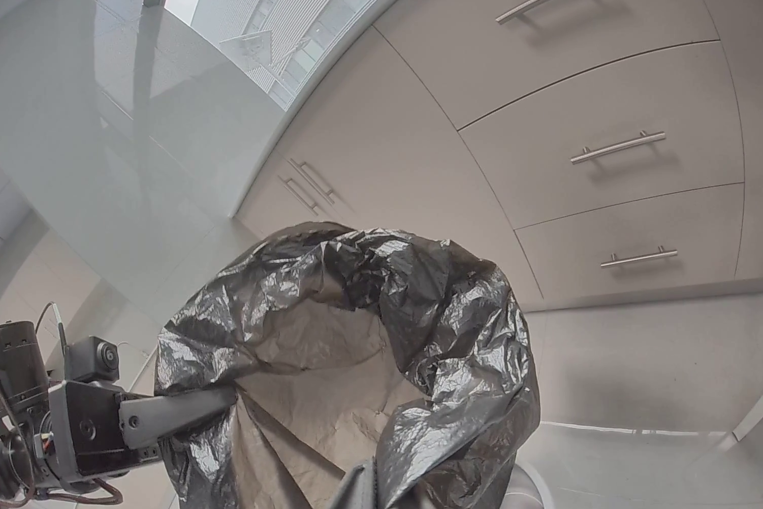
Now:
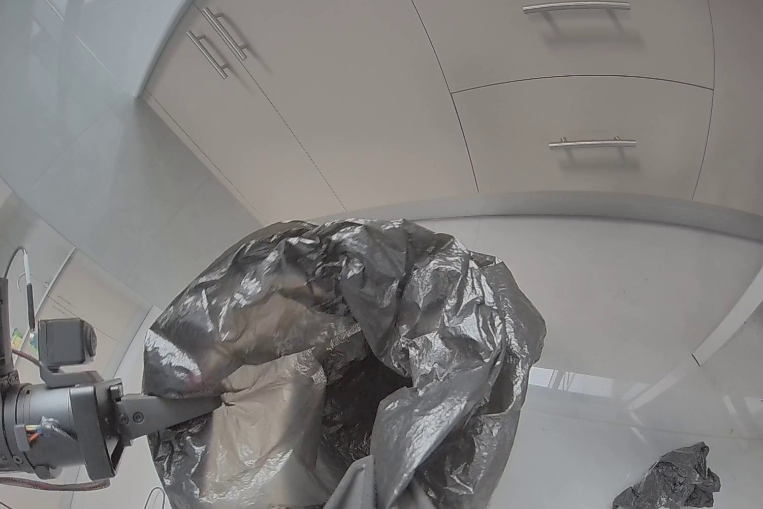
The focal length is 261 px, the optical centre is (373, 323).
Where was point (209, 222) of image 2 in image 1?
hidden
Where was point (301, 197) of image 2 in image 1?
hidden
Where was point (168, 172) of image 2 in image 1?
hidden
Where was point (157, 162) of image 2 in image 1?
hidden
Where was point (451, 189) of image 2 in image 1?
[519, 298]
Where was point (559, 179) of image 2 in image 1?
[612, 286]
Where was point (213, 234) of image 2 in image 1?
hidden
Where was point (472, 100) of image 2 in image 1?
[532, 234]
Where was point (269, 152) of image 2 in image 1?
hidden
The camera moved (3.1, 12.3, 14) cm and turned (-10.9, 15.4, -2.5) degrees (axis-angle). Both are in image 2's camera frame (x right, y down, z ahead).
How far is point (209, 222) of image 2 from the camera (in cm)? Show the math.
In image 1: hidden, so can't triangulate
Estimated depth: about 76.0 cm
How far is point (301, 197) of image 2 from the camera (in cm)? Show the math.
In image 1: hidden, so can't triangulate
Estimated depth: about 72.5 cm
